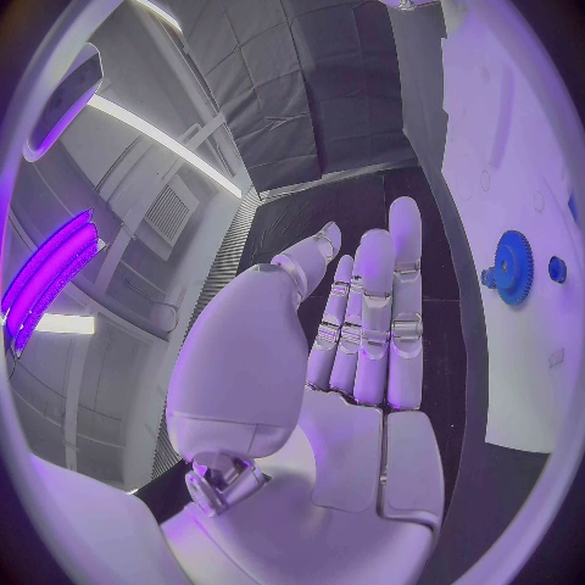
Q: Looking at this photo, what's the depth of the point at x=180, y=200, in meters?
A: 1.605
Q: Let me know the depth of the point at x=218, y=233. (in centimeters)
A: 169.6
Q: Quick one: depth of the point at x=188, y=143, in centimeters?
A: 146.5
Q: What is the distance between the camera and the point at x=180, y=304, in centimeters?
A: 141.2
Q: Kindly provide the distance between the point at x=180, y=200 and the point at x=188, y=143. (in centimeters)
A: 59.9
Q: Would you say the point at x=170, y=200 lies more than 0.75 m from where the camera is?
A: Yes
